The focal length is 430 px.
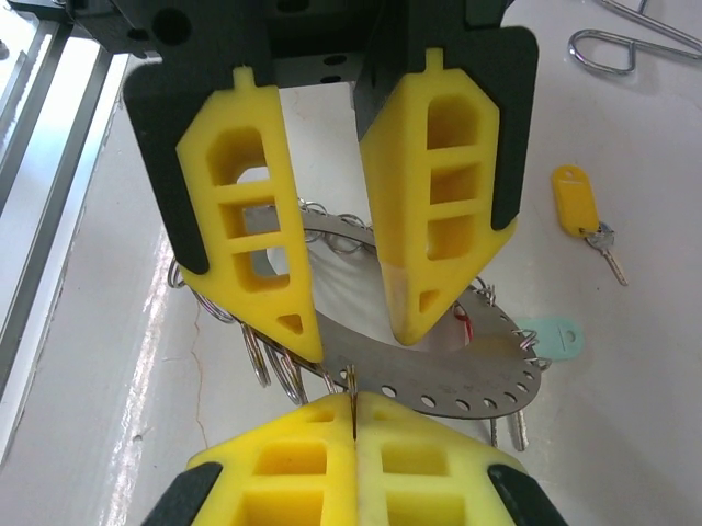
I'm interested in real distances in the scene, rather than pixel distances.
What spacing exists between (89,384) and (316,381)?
0.105 metres

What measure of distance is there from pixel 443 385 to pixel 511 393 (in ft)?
0.089

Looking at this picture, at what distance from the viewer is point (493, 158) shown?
0.289ft

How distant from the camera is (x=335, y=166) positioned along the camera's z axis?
0.247 m

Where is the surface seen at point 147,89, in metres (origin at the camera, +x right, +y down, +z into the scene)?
(-0.035, -0.030, 0.073)

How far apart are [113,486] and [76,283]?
97 millimetres

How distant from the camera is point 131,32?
0.093m

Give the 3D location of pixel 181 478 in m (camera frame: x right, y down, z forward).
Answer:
(-0.024, 0.030, 0.060)

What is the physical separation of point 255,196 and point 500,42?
0.054 meters

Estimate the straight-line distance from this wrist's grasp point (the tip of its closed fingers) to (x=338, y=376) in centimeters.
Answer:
1.4

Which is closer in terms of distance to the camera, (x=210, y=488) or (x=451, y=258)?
(x=210, y=488)

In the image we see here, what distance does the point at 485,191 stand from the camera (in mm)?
91

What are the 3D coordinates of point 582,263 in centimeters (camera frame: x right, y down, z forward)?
(13.1, 0.0, 23.9)

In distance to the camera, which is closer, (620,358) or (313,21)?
(313,21)

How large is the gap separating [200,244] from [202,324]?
0.449 ft

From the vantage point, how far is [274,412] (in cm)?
19.9

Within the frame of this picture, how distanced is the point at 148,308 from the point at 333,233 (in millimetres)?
99

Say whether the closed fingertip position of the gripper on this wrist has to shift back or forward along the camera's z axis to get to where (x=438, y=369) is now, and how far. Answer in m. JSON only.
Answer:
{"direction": "forward", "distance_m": 0.035}

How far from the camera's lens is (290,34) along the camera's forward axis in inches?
3.83

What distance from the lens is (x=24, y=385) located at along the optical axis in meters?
0.195

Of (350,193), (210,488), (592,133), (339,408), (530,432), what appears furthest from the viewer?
(592,133)

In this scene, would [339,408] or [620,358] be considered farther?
[620,358]

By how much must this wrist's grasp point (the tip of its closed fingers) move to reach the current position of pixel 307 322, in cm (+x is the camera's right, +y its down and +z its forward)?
(-1.0, -2.0, 0.1)

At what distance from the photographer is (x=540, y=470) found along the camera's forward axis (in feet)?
0.657

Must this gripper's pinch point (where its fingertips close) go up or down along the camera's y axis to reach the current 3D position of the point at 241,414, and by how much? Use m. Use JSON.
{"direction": "down", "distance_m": 0.036}

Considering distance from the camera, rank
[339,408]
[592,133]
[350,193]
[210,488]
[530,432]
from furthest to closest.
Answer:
1. [592,133]
2. [350,193]
3. [530,432]
4. [339,408]
5. [210,488]

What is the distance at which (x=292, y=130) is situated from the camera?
9.97 inches
